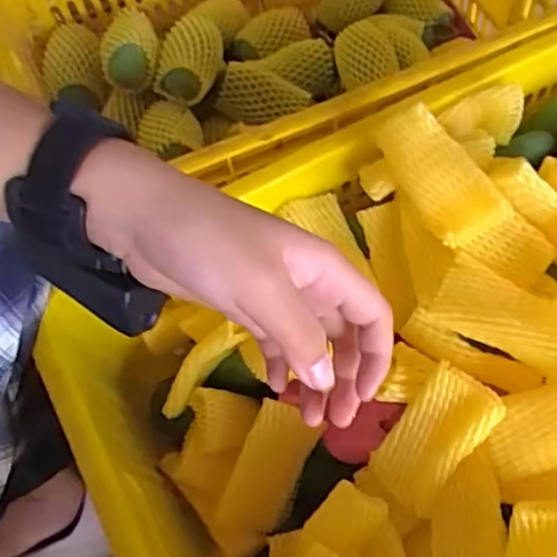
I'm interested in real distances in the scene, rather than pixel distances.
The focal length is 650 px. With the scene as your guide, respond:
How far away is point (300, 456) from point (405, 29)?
23.08 inches

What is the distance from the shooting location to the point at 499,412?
43.2 centimetres

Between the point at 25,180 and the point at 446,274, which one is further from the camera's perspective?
the point at 446,274

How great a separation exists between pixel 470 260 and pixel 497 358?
0.076 meters

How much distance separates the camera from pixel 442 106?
0.548 metres

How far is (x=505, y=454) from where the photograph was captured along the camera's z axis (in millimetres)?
443

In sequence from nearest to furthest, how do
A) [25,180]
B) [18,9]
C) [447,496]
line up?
[25,180], [447,496], [18,9]

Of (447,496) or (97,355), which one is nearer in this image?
(447,496)

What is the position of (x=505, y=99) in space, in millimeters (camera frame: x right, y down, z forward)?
(197, -154, 542)

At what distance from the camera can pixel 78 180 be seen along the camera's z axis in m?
0.275

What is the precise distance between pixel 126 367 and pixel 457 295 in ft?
1.039

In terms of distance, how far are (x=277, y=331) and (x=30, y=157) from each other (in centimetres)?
12.3

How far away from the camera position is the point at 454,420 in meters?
0.450

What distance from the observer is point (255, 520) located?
1.820 ft

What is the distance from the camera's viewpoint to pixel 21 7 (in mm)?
809

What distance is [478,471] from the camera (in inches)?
18.02

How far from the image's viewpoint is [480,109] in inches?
21.60

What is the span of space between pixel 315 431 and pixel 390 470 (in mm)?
88

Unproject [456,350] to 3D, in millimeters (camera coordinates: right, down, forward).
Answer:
(136, 54, 477)

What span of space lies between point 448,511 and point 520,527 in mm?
65

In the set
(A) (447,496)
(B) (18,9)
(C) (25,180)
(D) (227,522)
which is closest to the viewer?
(C) (25,180)

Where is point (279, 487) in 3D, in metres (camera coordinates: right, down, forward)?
(0.004, 0.177, 0.558)
